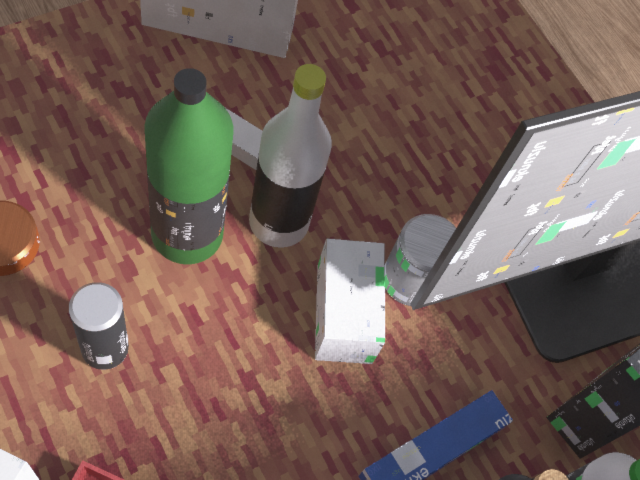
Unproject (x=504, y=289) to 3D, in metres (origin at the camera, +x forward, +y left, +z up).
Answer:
(1.130, -0.232, -0.062)

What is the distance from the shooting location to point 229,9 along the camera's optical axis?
3.841 ft

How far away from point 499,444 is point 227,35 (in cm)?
63.7

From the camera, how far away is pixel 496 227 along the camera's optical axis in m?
0.812

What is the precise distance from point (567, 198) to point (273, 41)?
544mm

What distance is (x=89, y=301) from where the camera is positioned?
2.974 ft

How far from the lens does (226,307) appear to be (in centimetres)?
106.8

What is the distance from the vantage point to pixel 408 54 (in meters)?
1.273

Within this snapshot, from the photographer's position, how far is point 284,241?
109.8 centimetres

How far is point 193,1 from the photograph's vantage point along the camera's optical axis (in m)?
1.169

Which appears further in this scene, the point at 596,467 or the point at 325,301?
the point at 325,301

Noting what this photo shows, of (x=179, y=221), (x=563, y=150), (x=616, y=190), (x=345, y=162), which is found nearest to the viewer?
(x=563, y=150)

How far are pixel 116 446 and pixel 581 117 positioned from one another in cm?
61.0

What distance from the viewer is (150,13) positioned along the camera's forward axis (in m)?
1.206

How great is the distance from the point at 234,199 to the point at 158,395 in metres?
0.267

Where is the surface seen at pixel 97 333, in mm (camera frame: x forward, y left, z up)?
(905, 224, -94)

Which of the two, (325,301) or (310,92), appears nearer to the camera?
(310,92)

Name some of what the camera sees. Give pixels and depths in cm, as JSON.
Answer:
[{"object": "box", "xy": [350, 301], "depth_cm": 100.9}]
